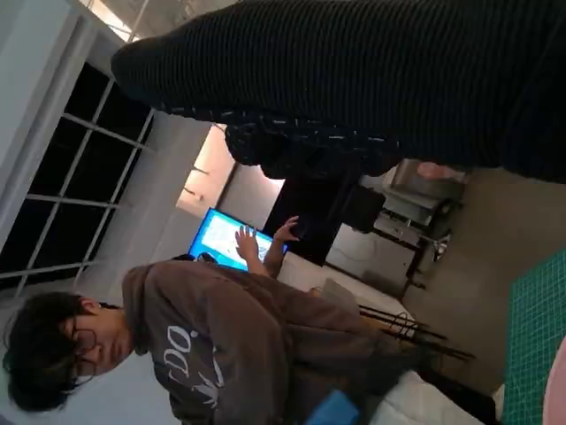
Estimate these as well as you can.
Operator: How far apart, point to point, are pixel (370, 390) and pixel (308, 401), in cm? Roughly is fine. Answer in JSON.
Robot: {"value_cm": 12}
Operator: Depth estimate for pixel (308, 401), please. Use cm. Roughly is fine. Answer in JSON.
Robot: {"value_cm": 67}
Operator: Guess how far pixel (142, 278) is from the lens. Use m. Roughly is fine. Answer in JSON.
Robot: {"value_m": 0.78}
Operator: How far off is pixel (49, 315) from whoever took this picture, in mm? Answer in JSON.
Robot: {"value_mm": 678}
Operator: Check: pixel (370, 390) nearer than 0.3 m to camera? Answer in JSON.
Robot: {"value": false}
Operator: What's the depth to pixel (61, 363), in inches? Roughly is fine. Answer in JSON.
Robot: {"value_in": 26}
